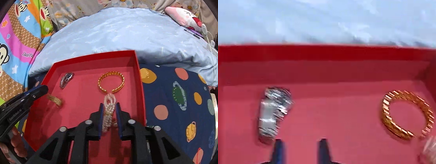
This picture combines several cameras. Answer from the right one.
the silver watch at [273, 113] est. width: 2.2 centimeters
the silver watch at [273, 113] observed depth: 19.4 centimeters
